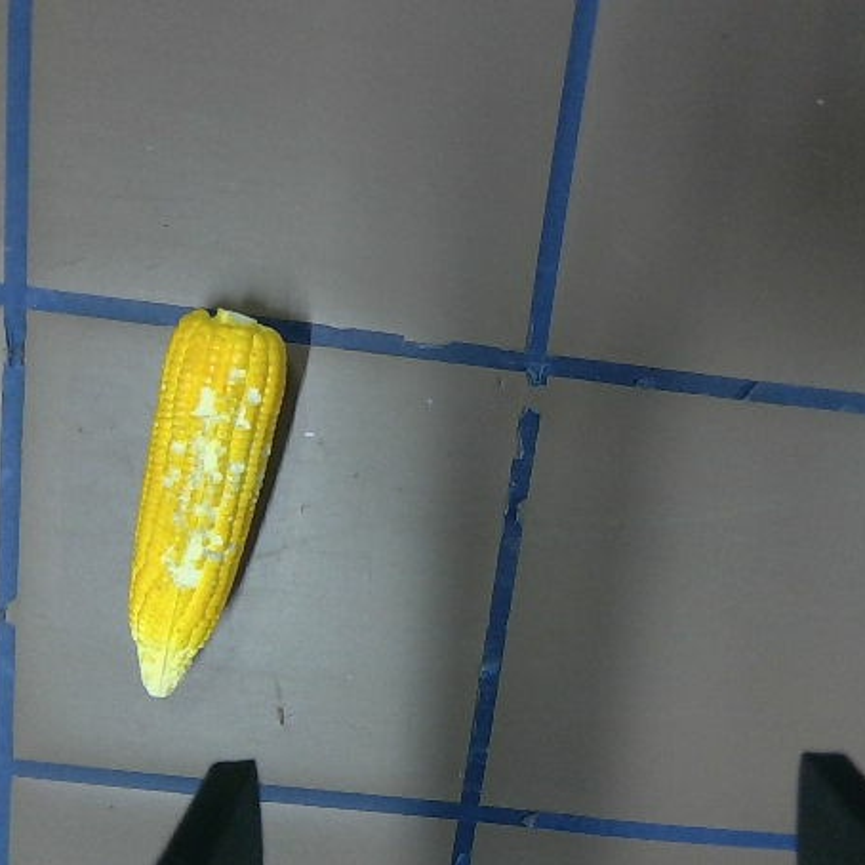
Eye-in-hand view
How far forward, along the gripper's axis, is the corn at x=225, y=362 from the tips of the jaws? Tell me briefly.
Estimated 208 millimetres.
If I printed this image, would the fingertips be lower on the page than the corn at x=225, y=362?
Yes.
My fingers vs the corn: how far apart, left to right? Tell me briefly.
107 millimetres left, more or less.
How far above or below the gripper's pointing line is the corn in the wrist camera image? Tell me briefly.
Approximately 74 millimetres up.
